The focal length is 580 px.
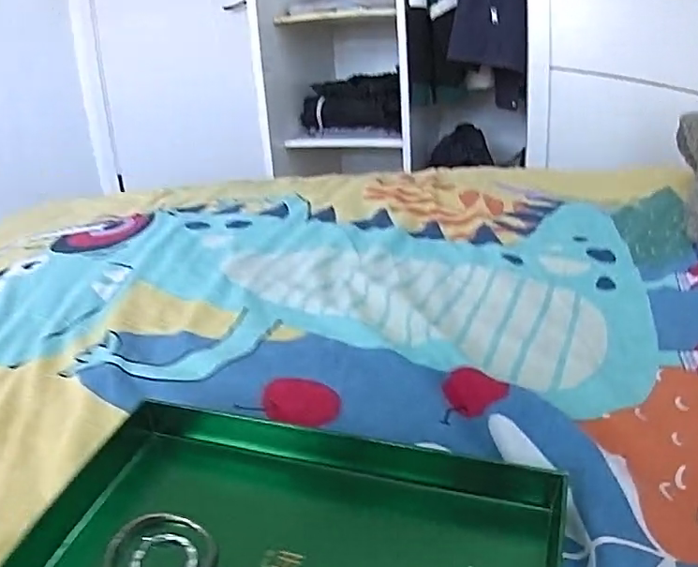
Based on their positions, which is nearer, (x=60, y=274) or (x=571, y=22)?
(x=60, y=274)

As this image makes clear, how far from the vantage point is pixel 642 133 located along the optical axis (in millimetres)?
1271

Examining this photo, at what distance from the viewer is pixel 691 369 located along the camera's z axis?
17.02 inches

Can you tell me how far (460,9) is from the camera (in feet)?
4.36

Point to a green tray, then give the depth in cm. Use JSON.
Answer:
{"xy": [314, 459], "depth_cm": 36.8}

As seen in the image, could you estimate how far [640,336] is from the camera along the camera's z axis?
1.638 ft

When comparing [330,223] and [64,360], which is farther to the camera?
[330,223]

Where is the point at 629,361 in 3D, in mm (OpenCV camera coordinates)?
(246, 56, 460)

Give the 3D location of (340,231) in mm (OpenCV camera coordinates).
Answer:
(-11, -73, 795)

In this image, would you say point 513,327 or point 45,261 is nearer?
point 513,327

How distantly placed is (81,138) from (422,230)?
2.14m

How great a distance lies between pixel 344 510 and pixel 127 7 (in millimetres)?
2433

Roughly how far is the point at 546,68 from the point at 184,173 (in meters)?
1.61

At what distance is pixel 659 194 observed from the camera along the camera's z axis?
0.85m

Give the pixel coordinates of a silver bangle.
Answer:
[159,553]

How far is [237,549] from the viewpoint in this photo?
307mm

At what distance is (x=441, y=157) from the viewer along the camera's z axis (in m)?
1.68

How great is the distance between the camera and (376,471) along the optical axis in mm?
354

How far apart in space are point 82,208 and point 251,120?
3.780ft
